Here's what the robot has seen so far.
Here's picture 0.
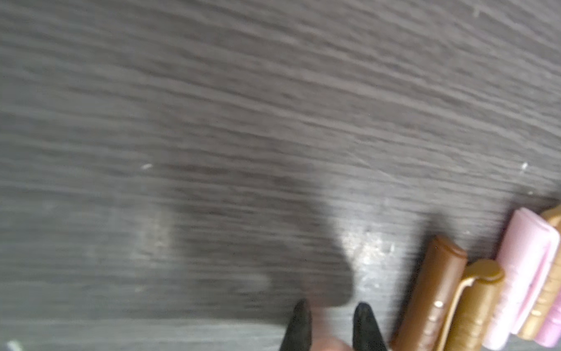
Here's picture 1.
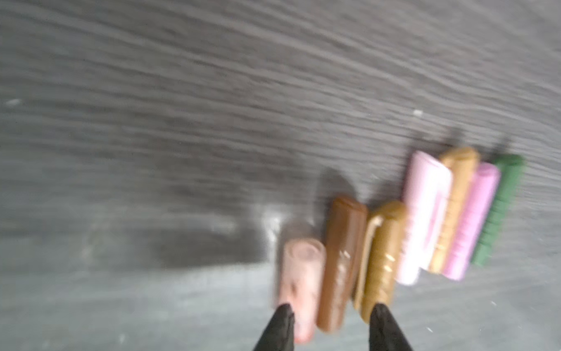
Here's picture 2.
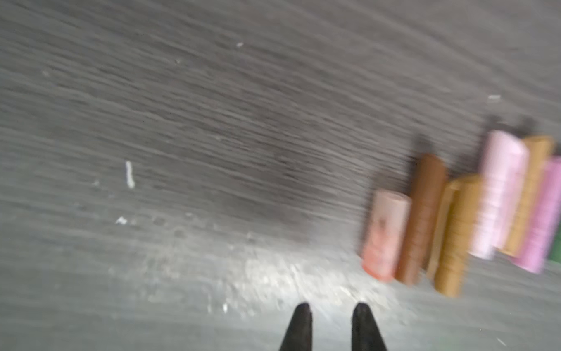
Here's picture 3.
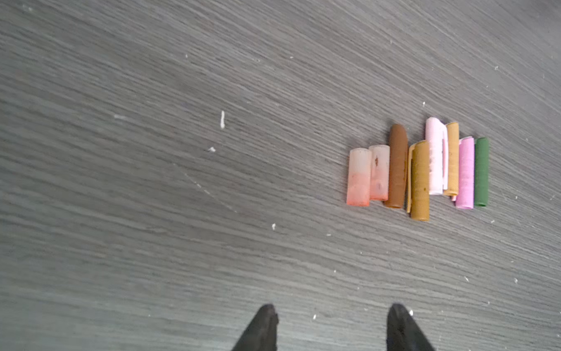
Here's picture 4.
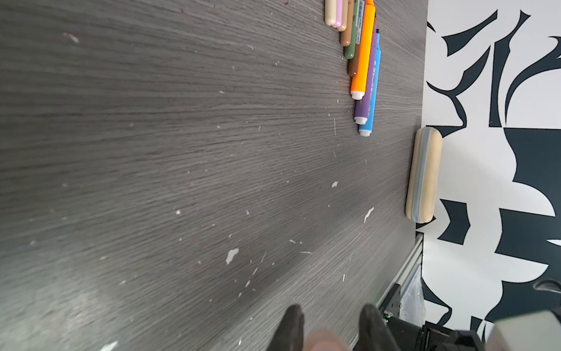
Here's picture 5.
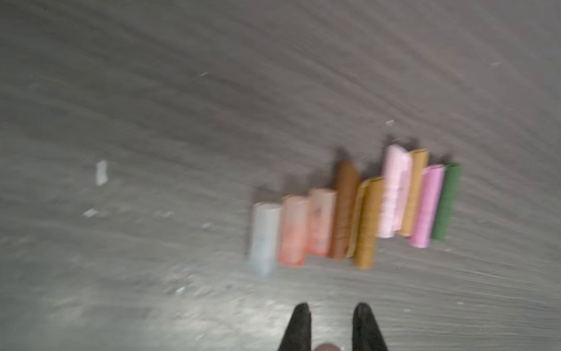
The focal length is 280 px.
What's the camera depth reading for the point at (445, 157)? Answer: Around 19.8 cm.
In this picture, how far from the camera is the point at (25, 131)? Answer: Somewhere near 13.8 cm.
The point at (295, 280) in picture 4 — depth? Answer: The depth is 25.4 cm.
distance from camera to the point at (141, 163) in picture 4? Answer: Approximately 14.7 cm.
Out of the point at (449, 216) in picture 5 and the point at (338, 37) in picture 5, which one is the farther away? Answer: The point at (449, 216) in picture 5 is further.
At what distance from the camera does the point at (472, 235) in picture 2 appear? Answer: It's roughly 12.0 cm from the lens.
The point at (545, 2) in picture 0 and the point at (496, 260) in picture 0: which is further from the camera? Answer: Farther: the point at (496, 260) in picture 0
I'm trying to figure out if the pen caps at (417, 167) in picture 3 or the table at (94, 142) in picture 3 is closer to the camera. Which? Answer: The table.
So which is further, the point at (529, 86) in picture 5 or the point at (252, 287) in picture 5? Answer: The point at (529, 86) in picture 5 is further away.
